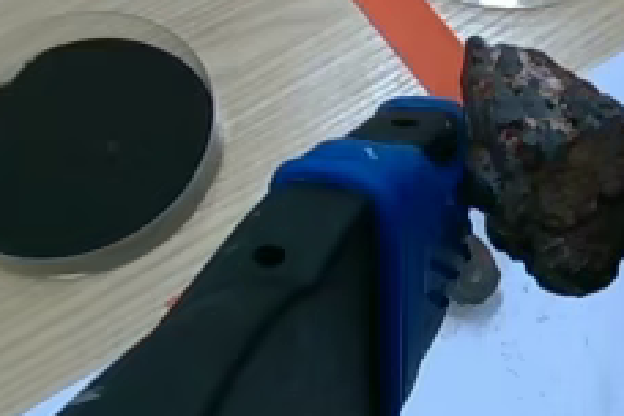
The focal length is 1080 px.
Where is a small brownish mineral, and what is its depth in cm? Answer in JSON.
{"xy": [562, 168], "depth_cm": 12.7}
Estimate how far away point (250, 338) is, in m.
0.089
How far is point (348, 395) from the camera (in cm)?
11.1
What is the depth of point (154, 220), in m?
0.312
